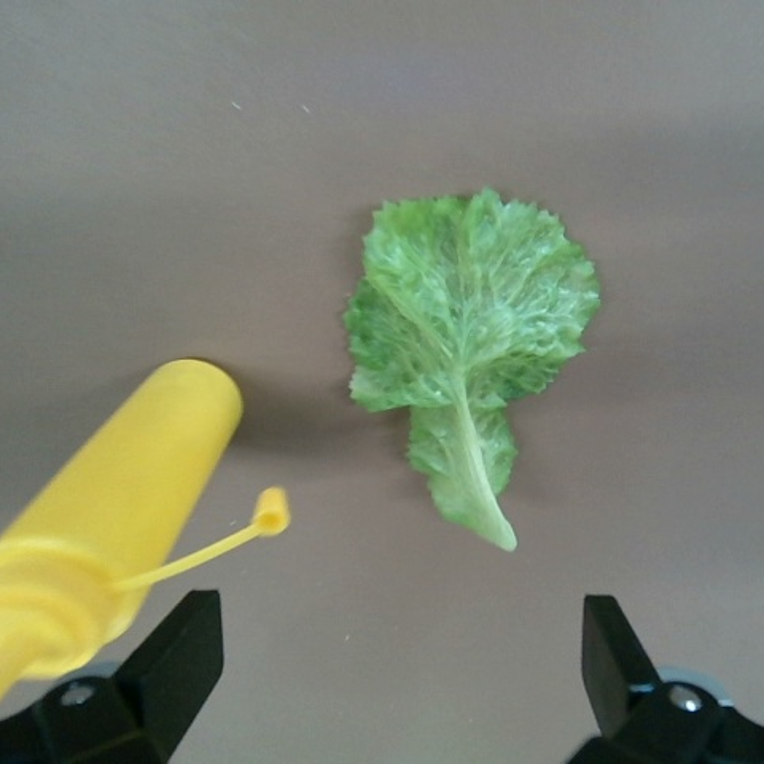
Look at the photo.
end effector centering move for the yellow bottle at (59, 584) - 9.9 centimetres left; 0.2 centimetres up
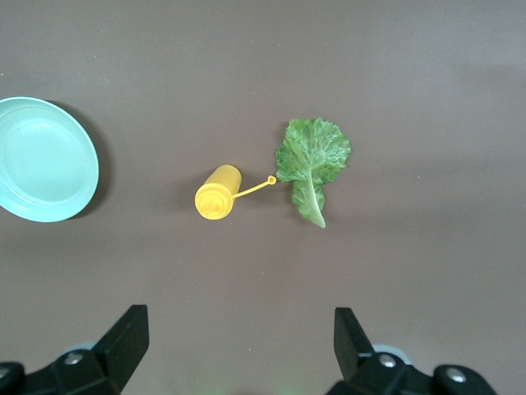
end effector centering move for the lettuce at (313, 152) - 9.0 centimetres right; 9.2 centimetres up
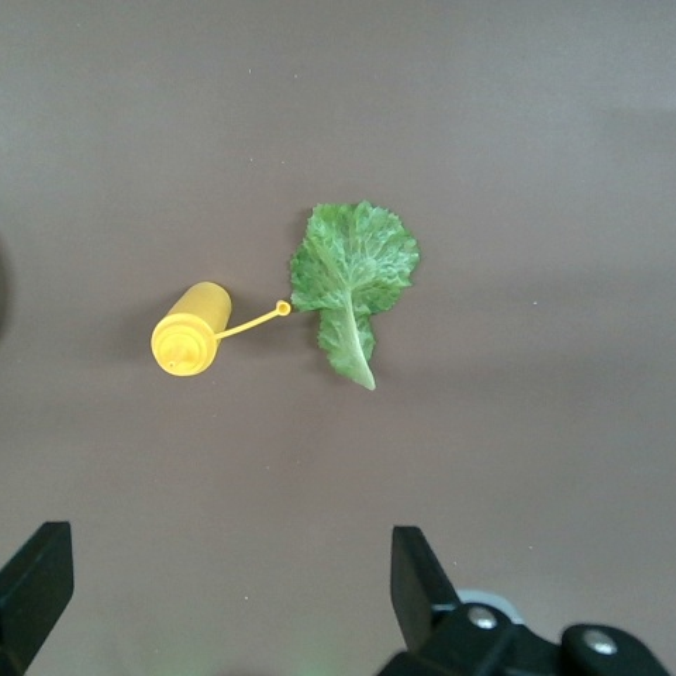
end effector centering move for the lettuce at (355, 261) - 9.0 centimetres right; 9.2 centimetres up
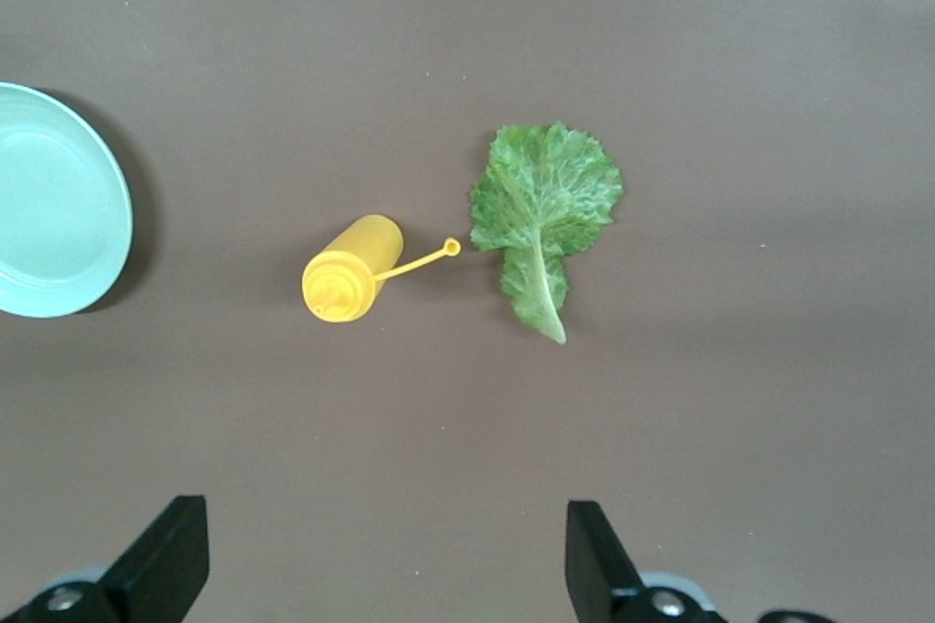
end effector centering move for the yellow bottle at (342, 280) - 4.2 centimetres left; 4.2 centimetres up
